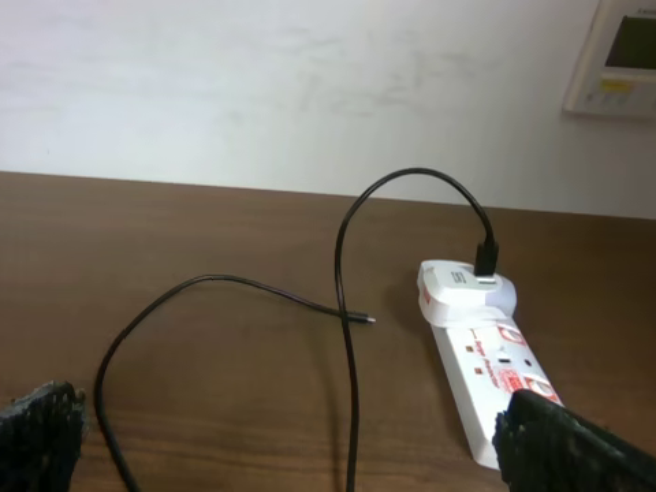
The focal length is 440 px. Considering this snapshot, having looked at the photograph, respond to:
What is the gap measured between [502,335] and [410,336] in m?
0.072

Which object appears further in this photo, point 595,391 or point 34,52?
point 34,52

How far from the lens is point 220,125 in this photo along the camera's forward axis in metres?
0.569

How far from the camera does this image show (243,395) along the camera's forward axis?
1.007 feet

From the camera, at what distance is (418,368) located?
350 millimetres

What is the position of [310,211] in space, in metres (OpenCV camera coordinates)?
(-0.023, -0.045, 0.578)

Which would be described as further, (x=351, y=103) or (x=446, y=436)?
(x=351, y=103)

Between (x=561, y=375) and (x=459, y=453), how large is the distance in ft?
0.410

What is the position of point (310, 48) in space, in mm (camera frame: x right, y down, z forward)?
(-21, -237, 529)

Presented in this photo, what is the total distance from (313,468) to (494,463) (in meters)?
0.110

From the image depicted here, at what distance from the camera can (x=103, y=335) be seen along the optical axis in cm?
34.1

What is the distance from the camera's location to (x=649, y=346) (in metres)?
0.404

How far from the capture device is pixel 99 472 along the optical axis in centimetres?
24.6

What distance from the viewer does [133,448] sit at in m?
0.262

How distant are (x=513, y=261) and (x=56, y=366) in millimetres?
457

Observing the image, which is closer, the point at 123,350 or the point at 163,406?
the point at 163,406

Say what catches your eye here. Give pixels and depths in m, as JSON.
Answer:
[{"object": "control panel", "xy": [655, 56], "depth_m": 0.539}, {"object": "socket", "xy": [498, 369], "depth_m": 0.320}, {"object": "pale wall", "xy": [205, 82], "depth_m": 0.543}]

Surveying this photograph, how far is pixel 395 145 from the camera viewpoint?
590mm
